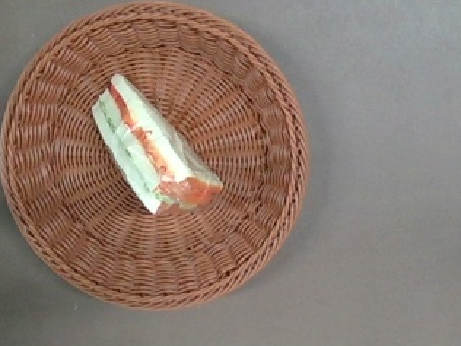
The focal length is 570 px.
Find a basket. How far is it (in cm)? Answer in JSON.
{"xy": [62, 221], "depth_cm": 57.9}
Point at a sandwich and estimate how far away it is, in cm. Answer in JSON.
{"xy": [155, 145], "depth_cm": 48.7}
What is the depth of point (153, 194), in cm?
47.2
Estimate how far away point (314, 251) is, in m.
0.612
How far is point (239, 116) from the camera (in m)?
0.571
